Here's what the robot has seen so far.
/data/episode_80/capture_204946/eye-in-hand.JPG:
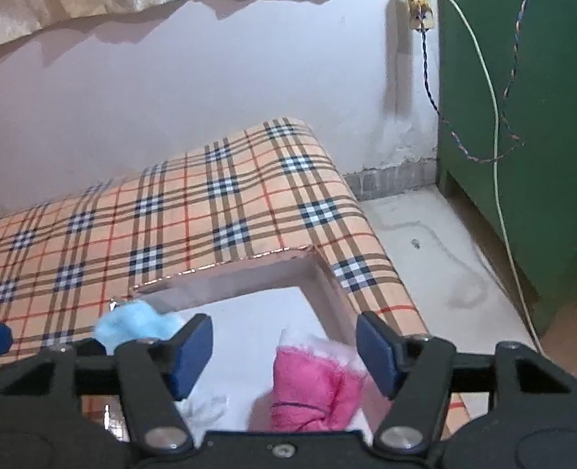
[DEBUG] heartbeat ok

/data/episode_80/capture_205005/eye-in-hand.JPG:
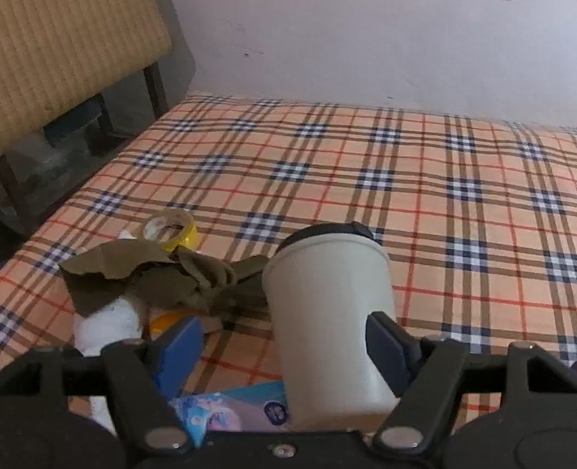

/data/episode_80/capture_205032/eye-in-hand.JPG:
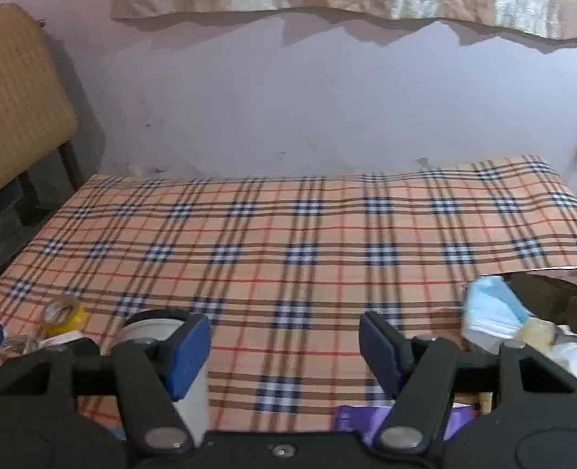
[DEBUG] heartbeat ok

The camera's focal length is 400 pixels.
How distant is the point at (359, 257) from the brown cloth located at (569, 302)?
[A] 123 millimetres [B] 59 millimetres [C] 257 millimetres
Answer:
[C] 257 millimetres
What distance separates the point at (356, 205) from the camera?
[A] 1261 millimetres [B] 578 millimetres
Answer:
[B] 578 millimetres
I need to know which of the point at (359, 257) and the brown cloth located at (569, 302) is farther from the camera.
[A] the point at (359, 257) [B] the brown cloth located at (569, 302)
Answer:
[A] the point at (359, 257)
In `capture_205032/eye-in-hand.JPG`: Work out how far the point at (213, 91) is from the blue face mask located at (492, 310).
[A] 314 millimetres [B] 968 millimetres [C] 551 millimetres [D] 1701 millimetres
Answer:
[B] 968 millimetres
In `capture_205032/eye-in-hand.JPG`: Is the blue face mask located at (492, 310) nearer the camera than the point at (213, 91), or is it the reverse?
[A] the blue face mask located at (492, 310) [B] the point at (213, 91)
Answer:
[A] the blue face mask located at (492, 310)
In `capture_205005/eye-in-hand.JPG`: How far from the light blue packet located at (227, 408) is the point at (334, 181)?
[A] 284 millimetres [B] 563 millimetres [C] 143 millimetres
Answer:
[A] 284 millimetres
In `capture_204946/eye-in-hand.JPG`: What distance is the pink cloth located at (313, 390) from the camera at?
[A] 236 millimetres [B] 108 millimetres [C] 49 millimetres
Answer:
[A] 236 millimetres
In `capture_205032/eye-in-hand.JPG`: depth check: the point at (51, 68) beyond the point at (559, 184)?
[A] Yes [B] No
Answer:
[A] Yes
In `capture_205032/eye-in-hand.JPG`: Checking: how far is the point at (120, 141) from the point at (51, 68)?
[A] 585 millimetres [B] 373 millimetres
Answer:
[B] 373 millimetres
